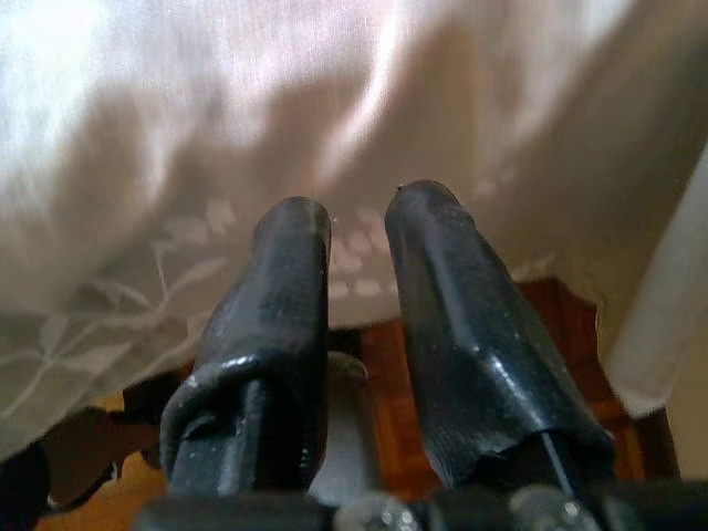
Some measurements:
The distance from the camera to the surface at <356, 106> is 0.12 m.
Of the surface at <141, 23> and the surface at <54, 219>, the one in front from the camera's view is the surface at <141, 23>.
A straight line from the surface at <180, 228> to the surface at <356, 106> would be 0.08 m long.
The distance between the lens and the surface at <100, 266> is 0.16 m.
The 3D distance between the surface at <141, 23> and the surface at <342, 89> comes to 0.05 m.
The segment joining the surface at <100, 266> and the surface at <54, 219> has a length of 0.03 m.
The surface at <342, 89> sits 0.12 m from the camera.
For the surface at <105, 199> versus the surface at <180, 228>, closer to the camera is the surface at <105, 199>.
